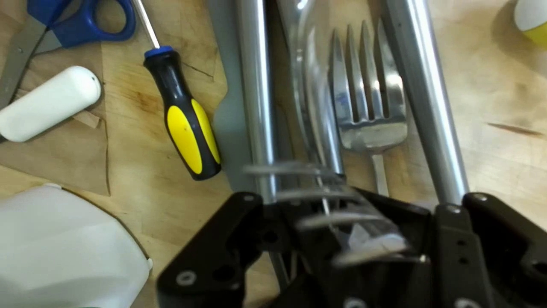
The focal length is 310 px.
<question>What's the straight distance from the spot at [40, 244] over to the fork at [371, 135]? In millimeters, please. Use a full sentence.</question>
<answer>The spot at [40, 244] and the fork at [371, 135] sit about 247 mm from each other.</answer>
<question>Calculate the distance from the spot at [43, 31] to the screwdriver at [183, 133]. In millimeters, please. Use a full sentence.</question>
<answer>distance from the spot at [43, 31] to the screwdriver at [183, 133] is roughly 132 mm</answer>
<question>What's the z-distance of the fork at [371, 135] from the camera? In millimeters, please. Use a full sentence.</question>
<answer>The range from the camera to the fork at [371, 135] is 198 mm.</answer>
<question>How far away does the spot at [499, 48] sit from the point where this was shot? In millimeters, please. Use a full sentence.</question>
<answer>The spot at [499, 48] has a depth from the camera of 181 mm.</answer>
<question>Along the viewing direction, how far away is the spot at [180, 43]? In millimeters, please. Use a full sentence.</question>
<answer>The camera depth at the spot at [180, 43] is 218 mm.</answer>
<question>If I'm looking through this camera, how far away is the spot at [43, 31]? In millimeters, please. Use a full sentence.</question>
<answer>The camera's distance to the spot at [43, 31] comes out to 229 mm.</answer>
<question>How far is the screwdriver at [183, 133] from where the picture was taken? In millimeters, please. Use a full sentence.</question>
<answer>Relative to the camera, the screwdriver at [183, 133] sits at a depth of 213 mm.</answer>
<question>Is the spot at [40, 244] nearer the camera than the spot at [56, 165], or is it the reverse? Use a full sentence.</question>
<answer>Of the spot at [40, 244] and the spot at [56, 165], nearest the camera position is the spot at [40, 244].</answer>
